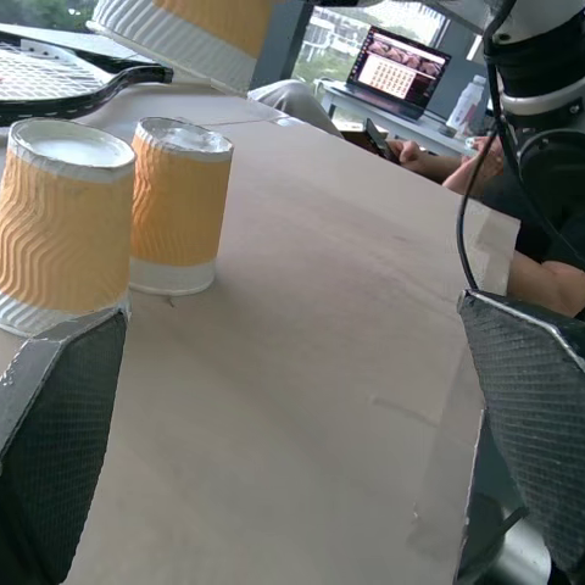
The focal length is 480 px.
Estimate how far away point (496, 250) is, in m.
0.538
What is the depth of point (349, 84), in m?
1.613
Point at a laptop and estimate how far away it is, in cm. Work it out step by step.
Position in the image: (397, 72)
Opposite edges: (358, 57), (434, 90)
Apparent span = sqrt((434 - 358)**2 + (90 - 57)**2) = 83 px
Physical span ~ 27.2 cm
Distance = focal length * physical span / apparent span = 480 * 27.2 / 83 = 157.3 cm
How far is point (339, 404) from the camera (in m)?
0.250
